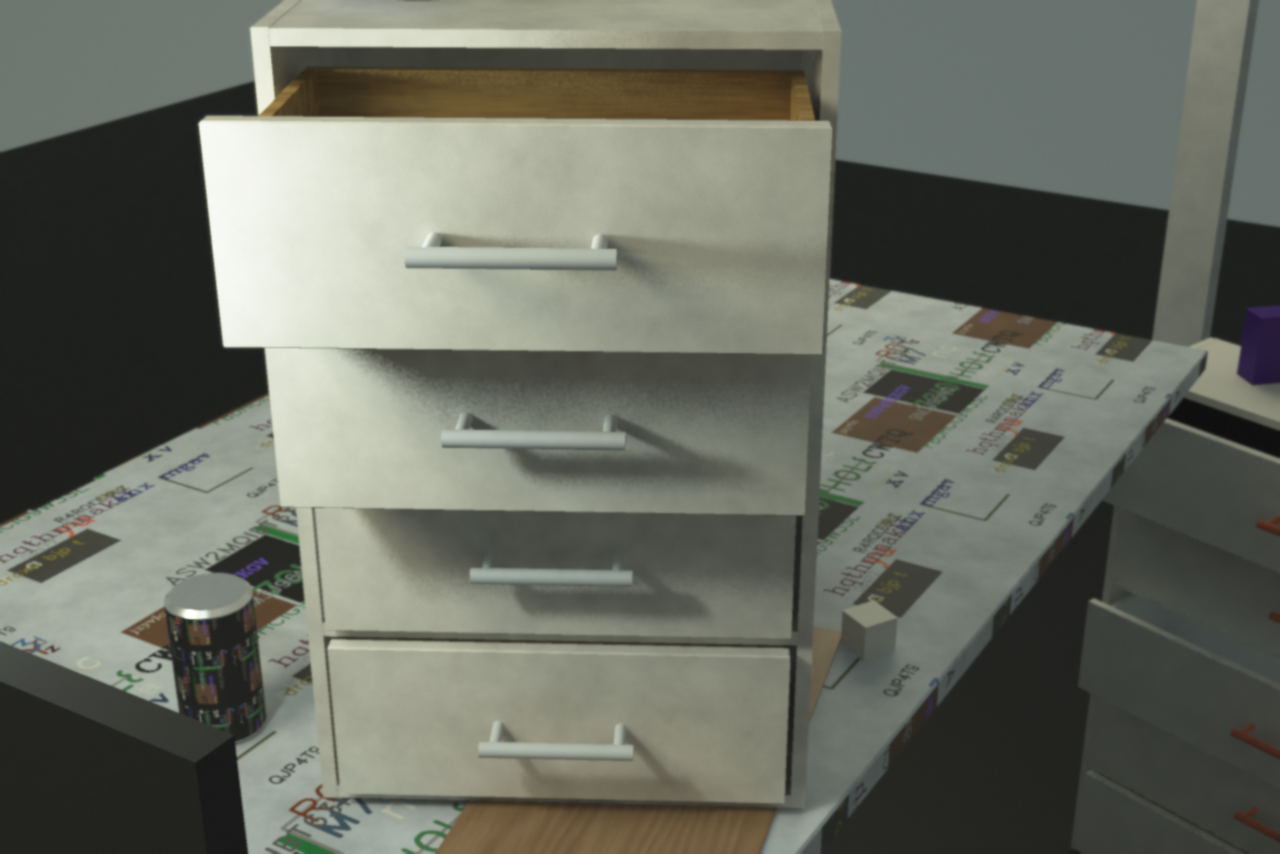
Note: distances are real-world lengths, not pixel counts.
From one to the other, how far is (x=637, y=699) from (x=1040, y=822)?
1.580 m

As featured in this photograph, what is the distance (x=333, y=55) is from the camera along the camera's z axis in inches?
47.50

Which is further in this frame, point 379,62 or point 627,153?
point 379,62

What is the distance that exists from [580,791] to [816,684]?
254mm

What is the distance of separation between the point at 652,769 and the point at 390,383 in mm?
376

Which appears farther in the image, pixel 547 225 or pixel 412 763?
pixel 412 763

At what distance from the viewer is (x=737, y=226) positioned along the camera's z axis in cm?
88.3

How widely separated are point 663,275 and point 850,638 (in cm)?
62.7

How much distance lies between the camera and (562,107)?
109.2 centimetres

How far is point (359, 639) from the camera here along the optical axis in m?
1.253

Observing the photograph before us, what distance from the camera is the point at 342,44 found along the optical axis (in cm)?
102.8

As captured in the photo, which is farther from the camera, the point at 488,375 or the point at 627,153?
the point at 488,375

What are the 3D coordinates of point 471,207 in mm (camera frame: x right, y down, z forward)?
(-88, -114, 885)

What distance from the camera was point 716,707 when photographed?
1199 millimetres

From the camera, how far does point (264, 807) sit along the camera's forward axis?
1.252 metres

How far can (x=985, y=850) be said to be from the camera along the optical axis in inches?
99.83

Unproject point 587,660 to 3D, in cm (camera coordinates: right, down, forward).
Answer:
(-3.7, 16.3, 118.7)
